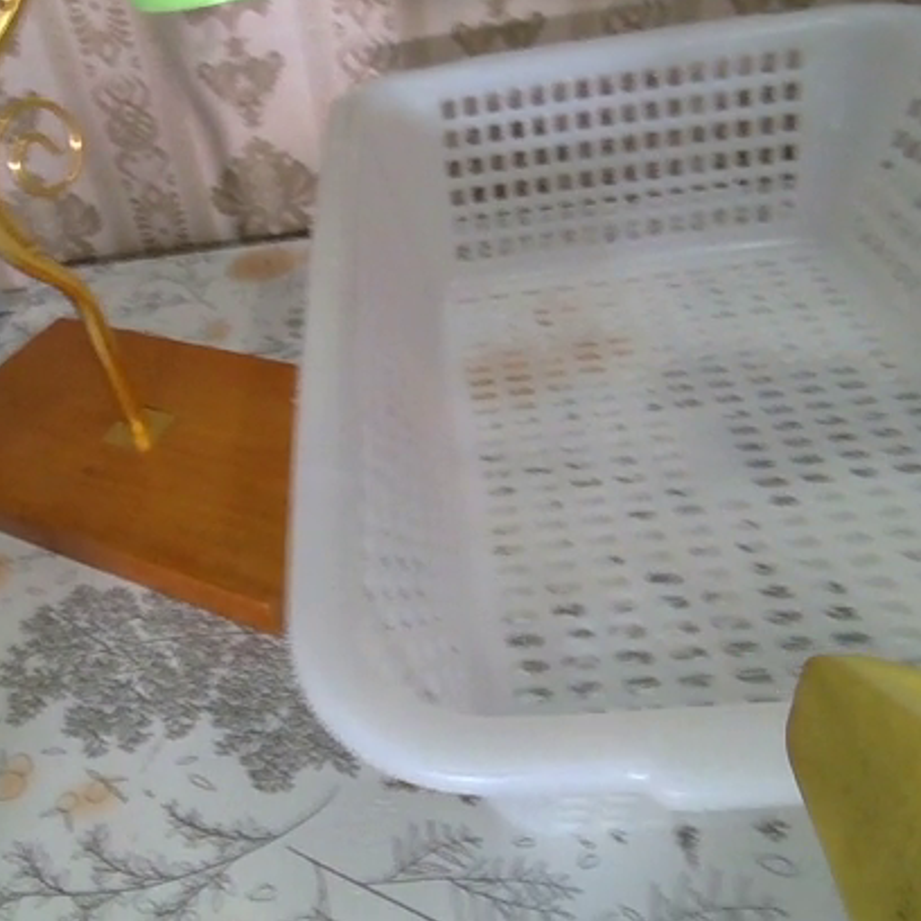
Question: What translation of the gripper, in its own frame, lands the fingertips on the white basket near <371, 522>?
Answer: 7 millimetres to the right, 53 millimetres down, 111 millimetres forward

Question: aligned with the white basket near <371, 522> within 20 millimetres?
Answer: no

